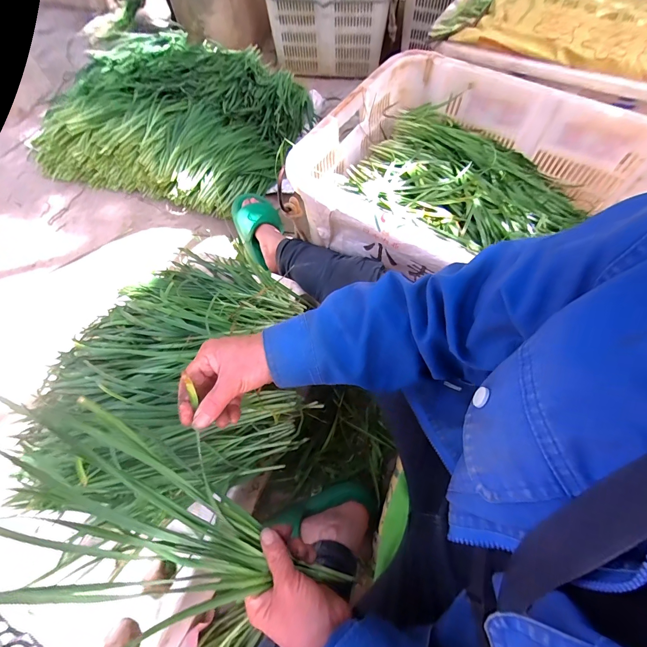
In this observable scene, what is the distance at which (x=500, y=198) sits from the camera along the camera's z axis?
708mm

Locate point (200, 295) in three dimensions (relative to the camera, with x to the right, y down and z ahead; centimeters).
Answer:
(-22.9, -5.2, 63.0)

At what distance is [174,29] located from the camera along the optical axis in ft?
3.681

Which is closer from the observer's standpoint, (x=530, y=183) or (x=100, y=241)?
(x=530, y=183)

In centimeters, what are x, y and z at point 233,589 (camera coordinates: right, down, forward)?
(-8.3, 24.7, 31.5)

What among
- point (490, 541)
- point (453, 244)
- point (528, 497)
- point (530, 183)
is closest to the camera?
point (528, 497)

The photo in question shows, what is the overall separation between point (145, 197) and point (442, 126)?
86.4cm

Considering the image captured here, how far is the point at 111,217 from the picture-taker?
3.291ft

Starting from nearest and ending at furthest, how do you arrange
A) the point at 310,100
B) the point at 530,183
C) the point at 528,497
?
the point at 528,497 < the point at 530,183 < the point at 310,100

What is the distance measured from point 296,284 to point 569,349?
55.8 centimetres

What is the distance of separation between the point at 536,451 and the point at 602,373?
56mm

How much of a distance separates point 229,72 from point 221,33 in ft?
1.091

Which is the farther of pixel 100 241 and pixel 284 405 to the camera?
pixel 100 241

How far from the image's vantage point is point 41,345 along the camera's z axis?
883mm

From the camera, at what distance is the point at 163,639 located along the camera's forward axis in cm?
47.7

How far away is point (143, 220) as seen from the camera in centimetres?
99.5

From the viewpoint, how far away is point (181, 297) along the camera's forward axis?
630mm

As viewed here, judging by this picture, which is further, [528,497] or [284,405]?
[284,405]

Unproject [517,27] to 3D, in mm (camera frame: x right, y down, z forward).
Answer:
(411, -628, 718)

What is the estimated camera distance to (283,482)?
664 millimetres

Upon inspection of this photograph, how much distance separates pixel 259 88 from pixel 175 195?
440 mm

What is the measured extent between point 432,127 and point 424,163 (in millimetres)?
102

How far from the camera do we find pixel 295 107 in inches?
46.09
